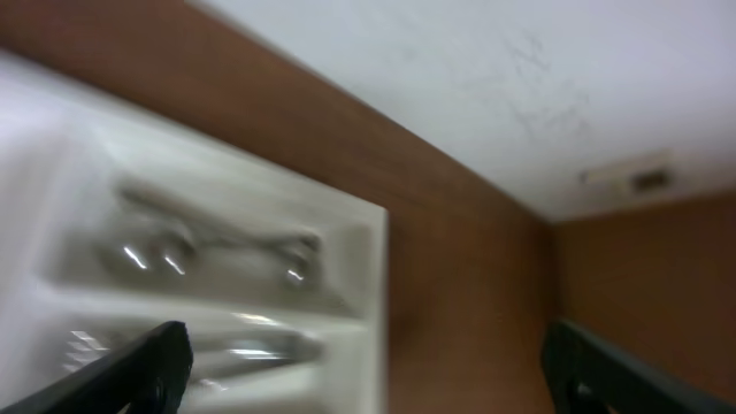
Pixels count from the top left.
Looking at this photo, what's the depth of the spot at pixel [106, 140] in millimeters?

237 millimeters

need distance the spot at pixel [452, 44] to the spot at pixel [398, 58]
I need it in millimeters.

59 millimeters

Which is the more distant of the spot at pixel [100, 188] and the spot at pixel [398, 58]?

the spot at pixel [398, 58]

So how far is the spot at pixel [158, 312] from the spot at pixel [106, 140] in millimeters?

118 millimeters

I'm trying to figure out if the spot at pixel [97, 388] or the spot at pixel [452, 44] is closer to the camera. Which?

the spot at pixel [97, 388]

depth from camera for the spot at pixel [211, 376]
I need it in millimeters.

277 millimeters

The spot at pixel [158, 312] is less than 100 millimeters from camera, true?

no

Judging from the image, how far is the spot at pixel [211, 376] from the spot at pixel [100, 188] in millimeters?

156 millimeters

